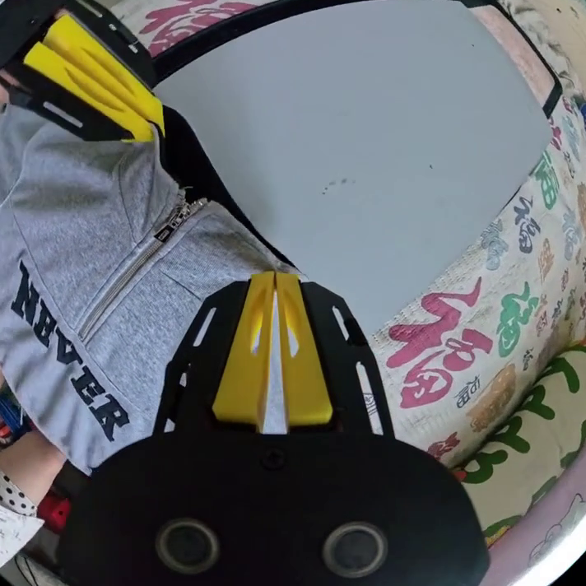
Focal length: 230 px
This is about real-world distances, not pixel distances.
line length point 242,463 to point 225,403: 21 mm
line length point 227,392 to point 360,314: 296 mm
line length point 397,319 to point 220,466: 339 mm
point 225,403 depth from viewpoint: 63 mm
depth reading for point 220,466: 43 mm
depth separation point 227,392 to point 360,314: 271 mm
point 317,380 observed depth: 71 mm
